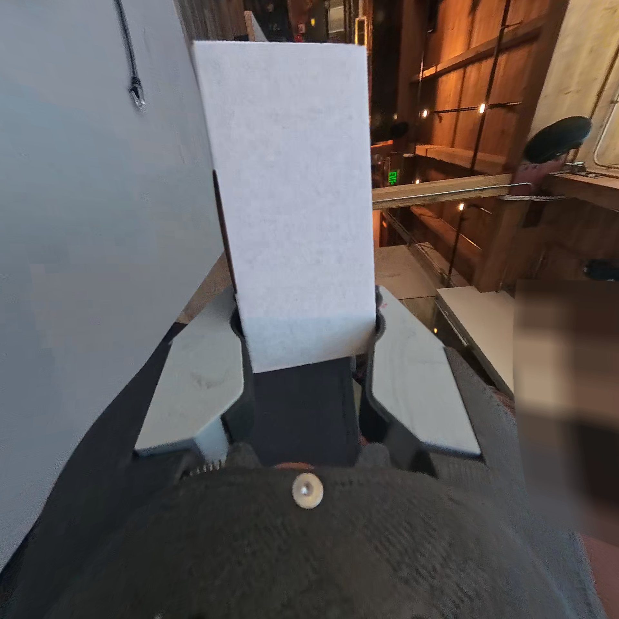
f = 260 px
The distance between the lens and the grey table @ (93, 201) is 12 in.
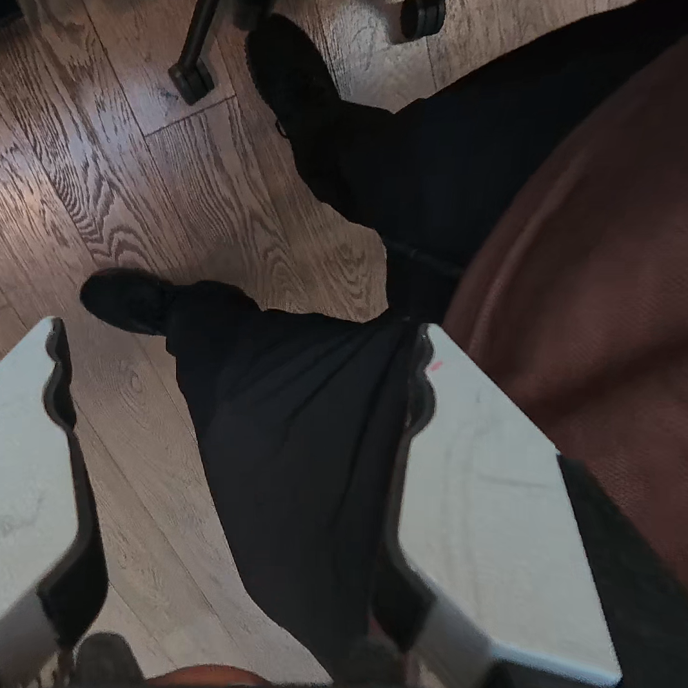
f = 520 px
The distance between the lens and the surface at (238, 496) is 13 in.
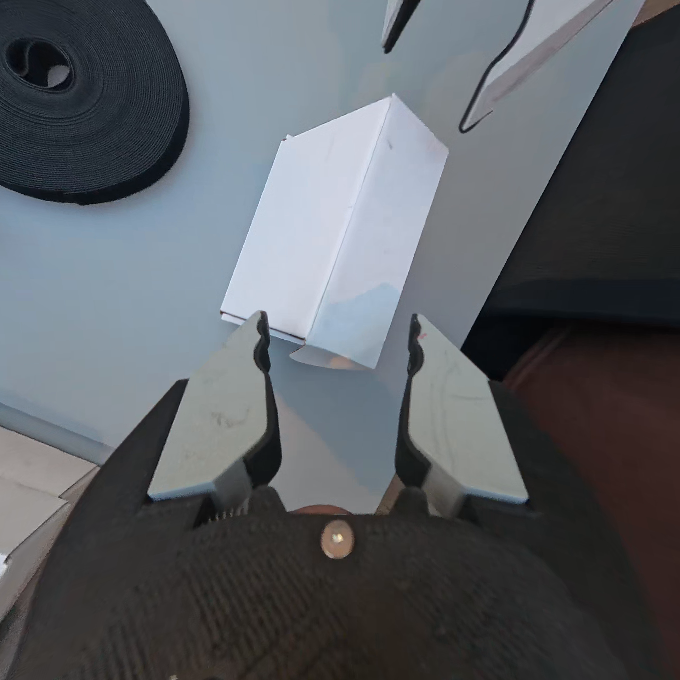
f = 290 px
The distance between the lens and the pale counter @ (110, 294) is 10 in.
